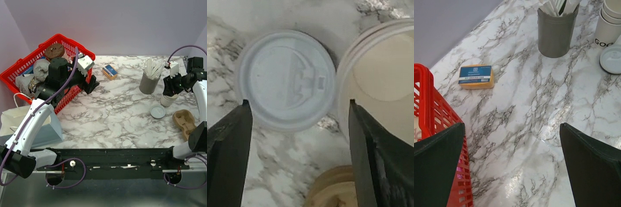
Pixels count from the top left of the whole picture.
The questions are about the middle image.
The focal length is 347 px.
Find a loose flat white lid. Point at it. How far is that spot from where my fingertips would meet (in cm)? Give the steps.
Where the fingertips would meet: at (299, 112), depth ≈ 14.9 cm
Loose flat white lid: at (285, 80), depth ≈ 32.2 cm
Forward = object depth - fingertip depth = 32.2 - 14.9 = 17.3 cm
Right of the fingertips ≈ -1.9 cm
Down from the fingertips ≈ -0.7 cm
Distance = √(forward² + right² + down²) = √(17.3² + (-1.9)² + (-0.7)²) = 17.4 cm
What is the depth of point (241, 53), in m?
0.317
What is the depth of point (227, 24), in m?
0.328
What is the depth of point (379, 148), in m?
0.094
